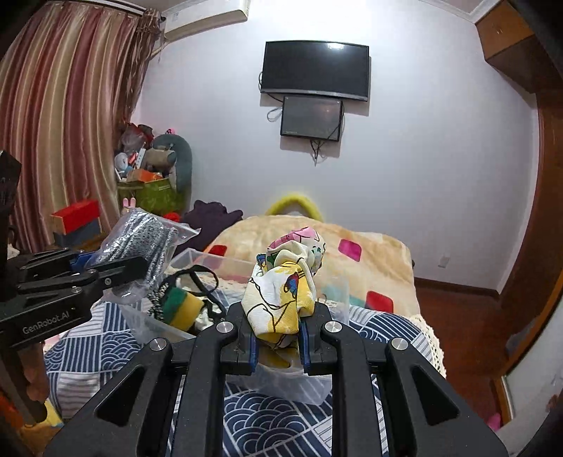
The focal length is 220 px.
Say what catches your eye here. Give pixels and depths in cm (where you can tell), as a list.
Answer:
- black cord (197, 278)
- bin (208, 260): 32.6 cm

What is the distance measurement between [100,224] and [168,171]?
815mm

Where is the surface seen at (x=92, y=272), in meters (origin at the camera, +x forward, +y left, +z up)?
(0.098, 0.114, -0.024)

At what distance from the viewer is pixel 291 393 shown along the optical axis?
169mm

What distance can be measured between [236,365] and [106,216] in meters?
1.932

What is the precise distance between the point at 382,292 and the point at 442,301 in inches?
52.86

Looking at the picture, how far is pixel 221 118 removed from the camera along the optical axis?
58.02 inches

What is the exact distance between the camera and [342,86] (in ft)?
3.658

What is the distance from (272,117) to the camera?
54.33 inches

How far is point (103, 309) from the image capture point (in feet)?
0.874

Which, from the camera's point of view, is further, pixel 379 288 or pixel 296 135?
pixel 296 135

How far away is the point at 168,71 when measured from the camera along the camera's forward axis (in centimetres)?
140.8

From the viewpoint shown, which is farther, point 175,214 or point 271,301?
point 175,214

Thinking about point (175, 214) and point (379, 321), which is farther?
point (175, 214)

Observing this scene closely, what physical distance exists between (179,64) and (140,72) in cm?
43.4

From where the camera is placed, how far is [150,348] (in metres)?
0.061

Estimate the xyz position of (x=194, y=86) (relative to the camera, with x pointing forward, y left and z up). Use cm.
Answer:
(141.9, 68.0, 123.1)

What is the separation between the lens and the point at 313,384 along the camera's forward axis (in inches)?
6.02
